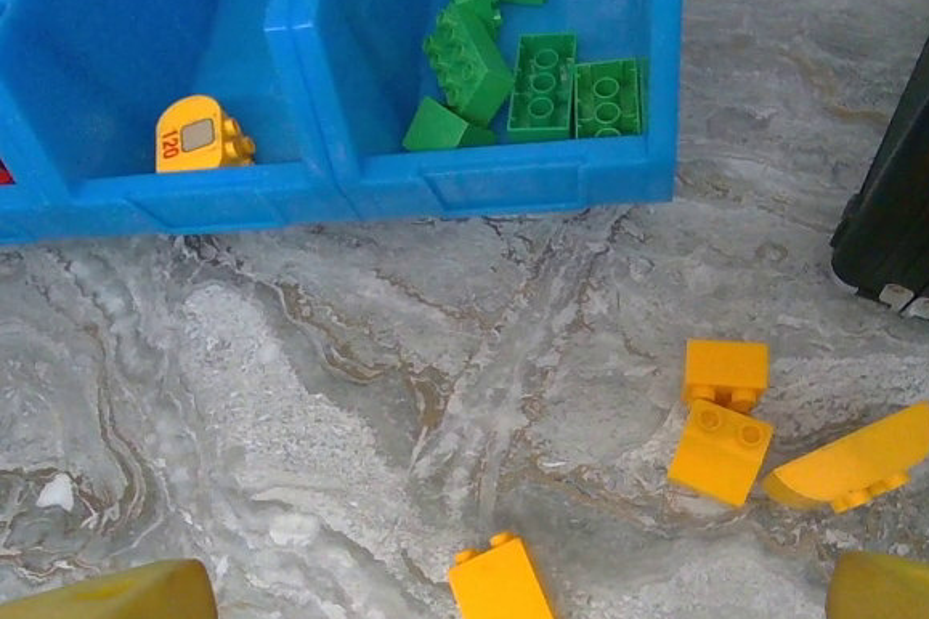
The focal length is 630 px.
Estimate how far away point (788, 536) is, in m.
0.254
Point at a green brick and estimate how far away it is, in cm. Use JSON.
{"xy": [543, 80], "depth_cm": 32.8}
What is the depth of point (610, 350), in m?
0.295
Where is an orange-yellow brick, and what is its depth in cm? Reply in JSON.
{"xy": [726, 372], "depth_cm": 25.1}
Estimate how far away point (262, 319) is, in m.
0.333
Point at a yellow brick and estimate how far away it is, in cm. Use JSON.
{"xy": [498, 589], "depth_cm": 23.5}
